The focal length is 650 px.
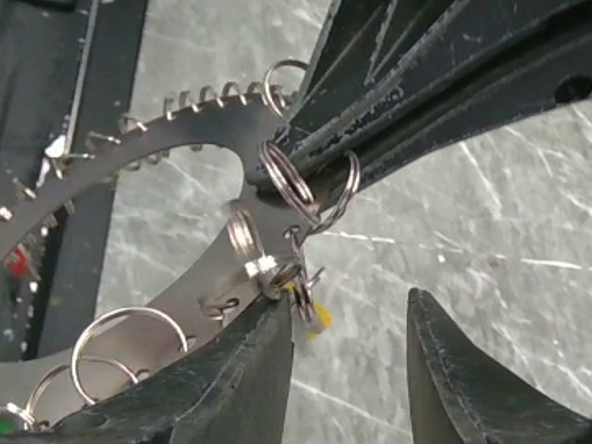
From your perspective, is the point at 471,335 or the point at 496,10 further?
the point at 471,335

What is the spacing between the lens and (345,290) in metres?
0.49

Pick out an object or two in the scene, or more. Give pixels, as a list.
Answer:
- keyring (79, 187)

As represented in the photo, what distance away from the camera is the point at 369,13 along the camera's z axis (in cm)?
18.2

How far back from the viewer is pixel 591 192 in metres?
0.58

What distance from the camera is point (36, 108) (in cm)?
48.1

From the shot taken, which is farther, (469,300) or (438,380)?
(469,300)

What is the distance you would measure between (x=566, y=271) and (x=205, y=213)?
31.3 centimetres

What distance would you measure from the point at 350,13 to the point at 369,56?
0.02 meters

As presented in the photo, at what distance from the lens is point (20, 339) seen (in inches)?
16.89

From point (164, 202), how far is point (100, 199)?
0.143 ft

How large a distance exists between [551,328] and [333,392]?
200 millimetres

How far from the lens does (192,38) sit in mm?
529

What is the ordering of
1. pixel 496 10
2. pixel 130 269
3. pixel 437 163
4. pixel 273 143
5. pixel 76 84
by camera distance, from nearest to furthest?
pixel 496 10 < pixel 273 143 < pixel 130 269 < pixel 76 84 < pixel 437 163

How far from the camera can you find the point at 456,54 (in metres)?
0.14

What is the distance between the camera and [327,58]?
176mm

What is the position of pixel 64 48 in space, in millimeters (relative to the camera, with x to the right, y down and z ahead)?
(-171, -129, 501)

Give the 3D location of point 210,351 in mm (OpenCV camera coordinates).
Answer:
(-14, 21, 107)
